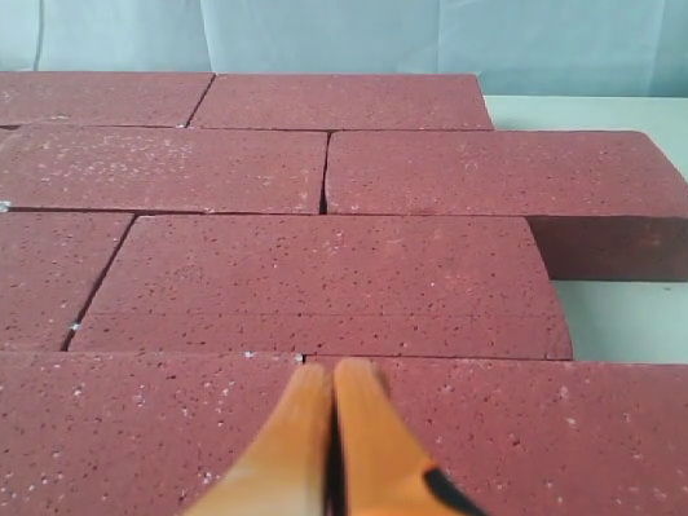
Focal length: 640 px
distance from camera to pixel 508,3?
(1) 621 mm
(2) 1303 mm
1
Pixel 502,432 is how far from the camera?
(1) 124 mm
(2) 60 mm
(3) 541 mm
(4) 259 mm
4
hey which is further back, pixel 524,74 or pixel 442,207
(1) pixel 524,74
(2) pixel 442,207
1
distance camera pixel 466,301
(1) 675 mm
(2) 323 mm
2
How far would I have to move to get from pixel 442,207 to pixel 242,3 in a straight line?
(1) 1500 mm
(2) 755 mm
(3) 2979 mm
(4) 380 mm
4
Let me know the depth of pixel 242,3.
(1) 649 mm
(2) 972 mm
1
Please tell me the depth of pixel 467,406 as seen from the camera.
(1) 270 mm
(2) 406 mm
1
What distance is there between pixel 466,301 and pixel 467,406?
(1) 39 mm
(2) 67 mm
2
